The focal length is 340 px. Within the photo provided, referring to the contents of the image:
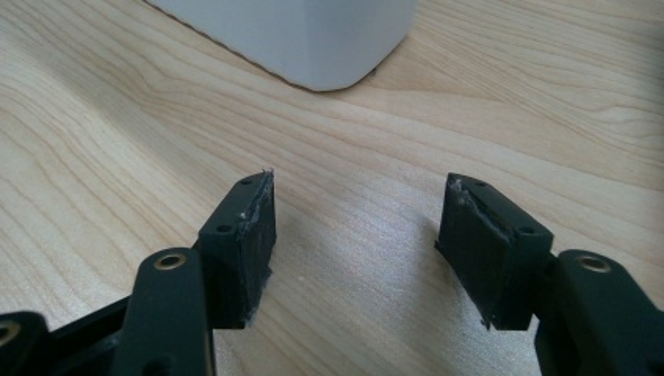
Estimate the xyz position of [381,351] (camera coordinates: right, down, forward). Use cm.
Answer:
(1.4, 4.4, 9.2)

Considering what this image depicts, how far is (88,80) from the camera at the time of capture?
143 millimetres

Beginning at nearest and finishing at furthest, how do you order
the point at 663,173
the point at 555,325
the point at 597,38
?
1. the point at 555,325
2. the point at 663,173
3. the point at 597,38

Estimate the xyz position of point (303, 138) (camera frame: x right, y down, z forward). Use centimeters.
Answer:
(-1.0, -1.9, 12.7)

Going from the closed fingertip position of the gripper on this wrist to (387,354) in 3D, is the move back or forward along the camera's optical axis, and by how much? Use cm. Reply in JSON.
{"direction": "back", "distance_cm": 2.0}

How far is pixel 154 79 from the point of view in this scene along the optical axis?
0.469 feet

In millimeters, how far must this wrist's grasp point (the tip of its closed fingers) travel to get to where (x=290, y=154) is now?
33

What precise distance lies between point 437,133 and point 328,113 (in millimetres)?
43

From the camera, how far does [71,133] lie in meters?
0.129

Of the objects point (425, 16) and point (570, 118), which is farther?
point (425, 16)

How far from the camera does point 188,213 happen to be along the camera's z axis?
0.112 m

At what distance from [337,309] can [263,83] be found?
0.095 m

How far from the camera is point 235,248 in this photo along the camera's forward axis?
0.068m

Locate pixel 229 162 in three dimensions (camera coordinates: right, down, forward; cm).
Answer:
(-3.6, -1.0, 12.2)

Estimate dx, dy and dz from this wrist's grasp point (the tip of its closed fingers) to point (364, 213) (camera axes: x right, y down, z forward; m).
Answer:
(0.002, 0.000, 0.000)

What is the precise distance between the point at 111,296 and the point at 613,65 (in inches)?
8.37

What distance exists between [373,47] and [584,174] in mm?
89

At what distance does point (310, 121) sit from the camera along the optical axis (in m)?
0.131

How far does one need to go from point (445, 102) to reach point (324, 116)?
4.9 centimetres

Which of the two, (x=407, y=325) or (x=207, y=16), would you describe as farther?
(x=207, y=16)

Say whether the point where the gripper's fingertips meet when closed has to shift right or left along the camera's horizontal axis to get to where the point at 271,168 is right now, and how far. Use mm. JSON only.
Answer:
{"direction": "left", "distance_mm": 30}

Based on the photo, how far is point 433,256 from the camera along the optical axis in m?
0.105

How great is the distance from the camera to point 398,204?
114 mm

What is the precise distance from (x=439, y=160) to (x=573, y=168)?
0.159ft

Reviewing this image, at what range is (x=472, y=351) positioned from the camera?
3.63 inches

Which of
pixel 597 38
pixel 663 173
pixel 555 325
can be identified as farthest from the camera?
pixel 597 38
